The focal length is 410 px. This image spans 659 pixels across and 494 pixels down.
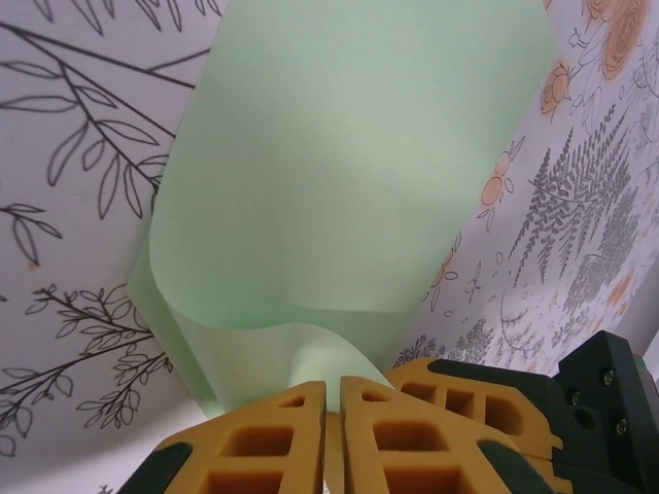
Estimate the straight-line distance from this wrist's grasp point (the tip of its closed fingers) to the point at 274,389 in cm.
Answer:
1.4

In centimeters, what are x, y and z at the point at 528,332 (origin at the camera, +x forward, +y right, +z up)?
(25.5, 12.9, -5.4)

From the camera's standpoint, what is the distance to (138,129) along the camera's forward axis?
6.2cm

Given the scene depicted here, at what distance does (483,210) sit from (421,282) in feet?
0.120

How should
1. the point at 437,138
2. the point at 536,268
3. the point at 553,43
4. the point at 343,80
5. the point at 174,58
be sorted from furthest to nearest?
the point at 536,268 > the point at 553,43 > the point at 437,138 > the point at 343,80 > the point at 174,58

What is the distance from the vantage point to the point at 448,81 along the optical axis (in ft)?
0.345

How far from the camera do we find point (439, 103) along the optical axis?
0.350 ft

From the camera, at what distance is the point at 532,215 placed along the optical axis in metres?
0.181

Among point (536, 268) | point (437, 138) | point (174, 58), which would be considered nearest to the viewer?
point (174, 58)

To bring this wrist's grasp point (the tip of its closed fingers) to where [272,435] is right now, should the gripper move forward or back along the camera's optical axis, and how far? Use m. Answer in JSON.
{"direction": "back", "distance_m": 0.021}

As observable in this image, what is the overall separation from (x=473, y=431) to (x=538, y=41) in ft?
0.396

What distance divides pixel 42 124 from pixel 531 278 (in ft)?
0.729

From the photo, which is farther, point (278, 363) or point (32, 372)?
point (278, 363)

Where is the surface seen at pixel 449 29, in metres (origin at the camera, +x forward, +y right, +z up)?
(0.098, 0.030, 0.053)

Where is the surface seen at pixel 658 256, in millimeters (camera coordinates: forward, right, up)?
(527, 438, -13)

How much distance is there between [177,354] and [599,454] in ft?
0.373

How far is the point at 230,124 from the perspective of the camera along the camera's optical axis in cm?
7.1

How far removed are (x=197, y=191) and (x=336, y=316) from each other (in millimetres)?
57

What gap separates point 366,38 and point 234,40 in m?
0.030

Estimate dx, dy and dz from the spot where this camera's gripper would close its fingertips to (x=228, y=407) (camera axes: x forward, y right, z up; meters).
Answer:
(0.000, -0.024, -0.002)

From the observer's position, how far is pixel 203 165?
7.1 cm

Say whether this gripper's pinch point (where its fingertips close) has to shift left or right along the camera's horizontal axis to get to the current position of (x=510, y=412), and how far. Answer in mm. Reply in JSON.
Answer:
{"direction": "right", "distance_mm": 52}

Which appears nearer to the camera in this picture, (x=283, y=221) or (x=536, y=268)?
(x=283, y=221)

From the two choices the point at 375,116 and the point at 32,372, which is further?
the point at 375,116

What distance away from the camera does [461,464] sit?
0.057 m

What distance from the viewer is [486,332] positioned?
20.2 cm

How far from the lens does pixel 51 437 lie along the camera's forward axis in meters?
0.072
